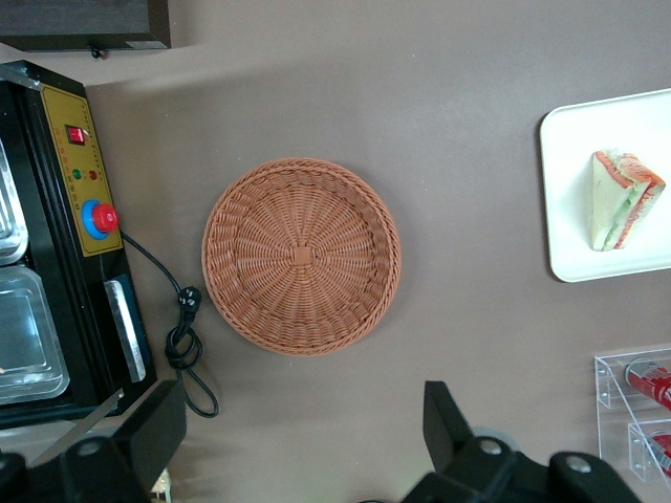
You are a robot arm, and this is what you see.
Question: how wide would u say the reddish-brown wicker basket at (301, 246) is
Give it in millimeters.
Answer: approximately 288 millimeters

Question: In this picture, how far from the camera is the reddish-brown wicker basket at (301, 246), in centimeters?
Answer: approximately 62.8 centimeters

